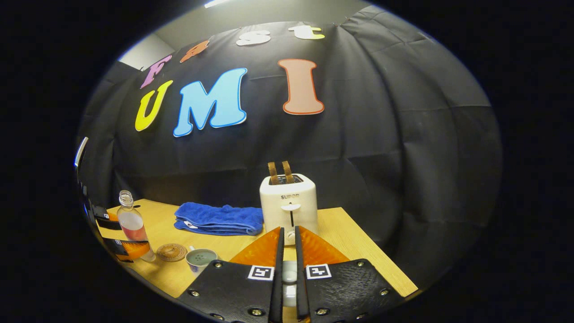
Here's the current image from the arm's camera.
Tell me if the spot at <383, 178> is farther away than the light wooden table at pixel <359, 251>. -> yes
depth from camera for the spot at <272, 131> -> 49.7 centimetres
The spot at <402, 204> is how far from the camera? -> 36.0 centimetres
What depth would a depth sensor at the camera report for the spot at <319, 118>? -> 50.6 centimetres
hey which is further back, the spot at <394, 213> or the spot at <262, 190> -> the spot at <394, 213>
